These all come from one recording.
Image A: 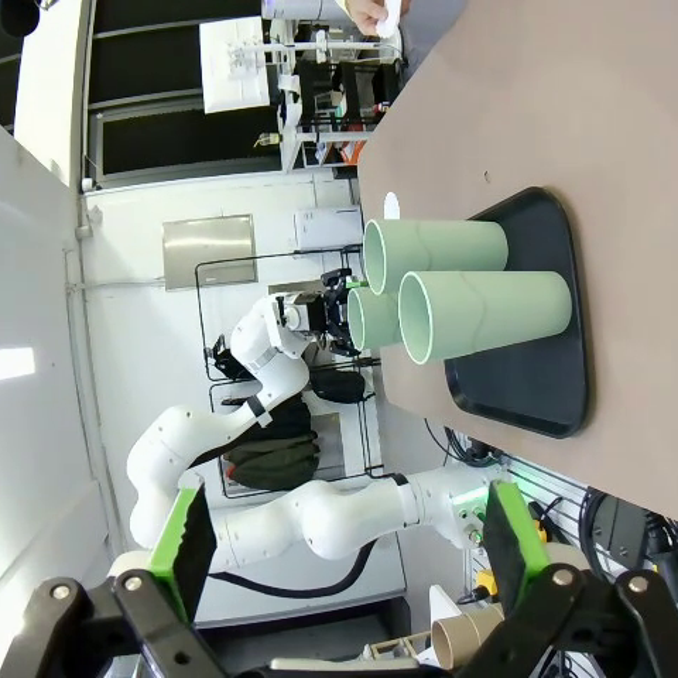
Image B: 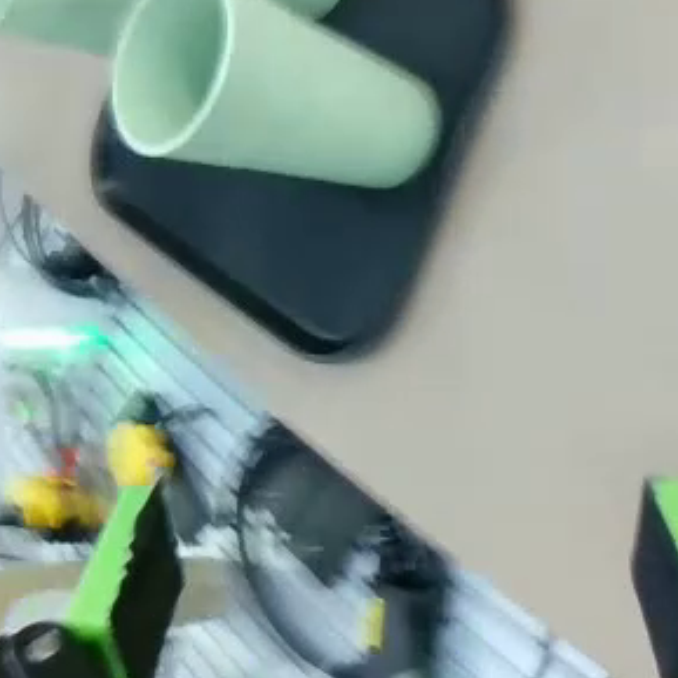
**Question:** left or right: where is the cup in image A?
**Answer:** right

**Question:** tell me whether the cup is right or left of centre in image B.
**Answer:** left

